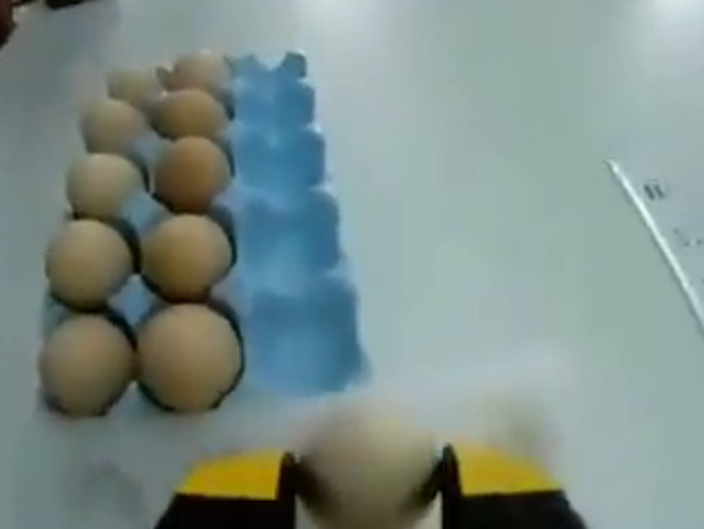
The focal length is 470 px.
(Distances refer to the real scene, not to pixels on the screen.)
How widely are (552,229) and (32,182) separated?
0.34m

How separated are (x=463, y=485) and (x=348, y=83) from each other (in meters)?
0.31

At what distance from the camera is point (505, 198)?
0.890 ft

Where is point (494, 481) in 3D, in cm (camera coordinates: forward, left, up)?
(8.8, -3.0, -4.7)

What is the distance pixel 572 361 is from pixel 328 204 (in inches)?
5.67

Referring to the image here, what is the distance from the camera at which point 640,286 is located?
0.24m

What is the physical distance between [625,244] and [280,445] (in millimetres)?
231

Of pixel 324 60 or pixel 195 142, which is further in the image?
pixel 324 60

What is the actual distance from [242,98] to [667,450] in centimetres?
31.1

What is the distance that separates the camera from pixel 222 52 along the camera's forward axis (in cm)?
35.8

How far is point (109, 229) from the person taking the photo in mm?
193

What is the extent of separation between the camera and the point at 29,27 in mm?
429

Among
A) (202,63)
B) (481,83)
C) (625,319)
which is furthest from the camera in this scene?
(481,83)

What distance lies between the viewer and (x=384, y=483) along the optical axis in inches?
3.85

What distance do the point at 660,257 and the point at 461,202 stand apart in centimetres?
13.7

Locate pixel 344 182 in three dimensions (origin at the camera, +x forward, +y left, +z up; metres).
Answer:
(0.271, 0.005, 0.048)

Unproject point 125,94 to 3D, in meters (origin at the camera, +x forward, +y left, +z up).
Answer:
(0.256, 0.145, 0.105)

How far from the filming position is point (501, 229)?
0.26 m

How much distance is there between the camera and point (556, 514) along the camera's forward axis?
71mm

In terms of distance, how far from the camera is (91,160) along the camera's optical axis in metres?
0.20

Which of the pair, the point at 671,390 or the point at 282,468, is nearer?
the point at 282,468

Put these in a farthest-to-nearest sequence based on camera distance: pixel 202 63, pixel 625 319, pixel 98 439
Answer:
pixel 202 63, pixel 625 319, pixel 98 439

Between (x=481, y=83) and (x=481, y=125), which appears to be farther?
(x=481, y=83)
